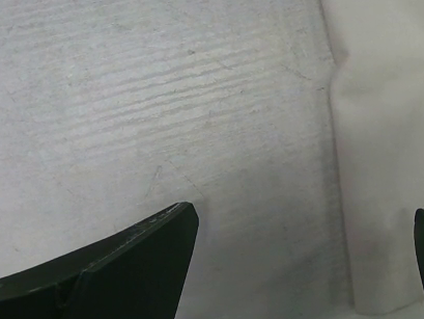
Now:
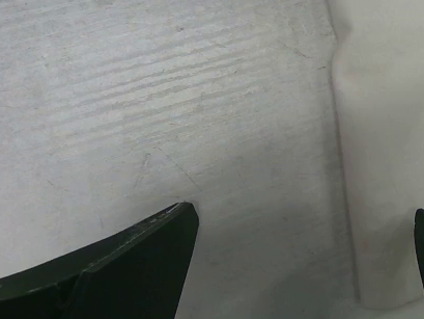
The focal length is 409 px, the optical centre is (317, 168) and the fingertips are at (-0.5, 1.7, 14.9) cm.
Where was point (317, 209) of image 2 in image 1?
[315, 219]
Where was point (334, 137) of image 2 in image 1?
[331, 153]
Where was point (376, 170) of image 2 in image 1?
[371, 184]
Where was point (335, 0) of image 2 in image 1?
[333, 27]
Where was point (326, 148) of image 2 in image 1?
[323, 162]
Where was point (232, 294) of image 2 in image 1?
[235, 297]
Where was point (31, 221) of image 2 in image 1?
[51, 227]
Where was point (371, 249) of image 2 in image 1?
[364, 256]
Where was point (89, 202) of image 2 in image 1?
[104, 209]
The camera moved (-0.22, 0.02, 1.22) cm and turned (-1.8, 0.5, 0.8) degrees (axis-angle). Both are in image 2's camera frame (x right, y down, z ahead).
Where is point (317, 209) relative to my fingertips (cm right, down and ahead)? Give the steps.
Same point in image 1: (315, 219)
Lens distortion: small
Without the rotation = (315, 219) rotated by (1.8, -0.5, -0.8) degrees = (312, 206)
Parallax in x = 312 - 317 = -5 px, too small to triangulate
Depth ≈ 16.0 cm
Right of the camera = (x - centre x) · depth / focal length = (317 - 317) · 16.0 / 409 = 0.0 cm
Down from the camera = (y - centre y) · depth / focal length = (209 - 168) · 16.0 / 409 = 1.6 cm
From the fingertips = (right, down, depth) - fingertips = (0.0, 1.6, 16.0) - (-0.5, 1.7, 14.9) = (0.5, -0.1, 1.1) cm
Is that point where the fingertips would close? maybe
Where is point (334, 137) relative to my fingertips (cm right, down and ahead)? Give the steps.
Same point in image 1: (331, 153)
Lens distortion: small
Without the rotation = (331, 153) rotated by (1.8, -0.5, -0.8) degrees = (327, 140)
Parallax in x = 327 - 334 = -7 px, too small to triangulate
Depth ≈ 15.9 cm
Right of the camera = (x - centre x) · depth / focal length = (334 - 317) · 15.9 / 409 = 0.7 cm
Down from the camera = (y - centre y) · depth / focal length = (137 - 168) · 15.9 / 409 = -1.2 cm
From the fingertips = (right, down, depth) - fingertips = (0.7, -1.2, 15.9) - (-0.5, 1.7, 14.9) = (1.2, -2.9, 1.0) cm
Is that point where the fingertips would close? no
